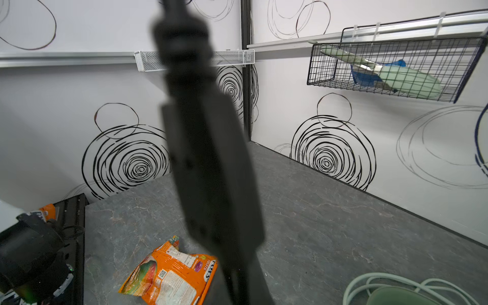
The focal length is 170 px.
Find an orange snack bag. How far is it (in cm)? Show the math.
Pixel: (171, 277)
Edge pixels: (142, 261), (207, 289)
Apparent span = √((207 - 142)² + (289 - 261)²) = 71 px
Real span ≈ 13.5 cm
Distance = focal length × real span / apparent span = 170 × 13.5 / 71 = 32.3 cm
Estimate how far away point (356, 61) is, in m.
0.353
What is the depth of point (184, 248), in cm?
39.9
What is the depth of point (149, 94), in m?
0.618
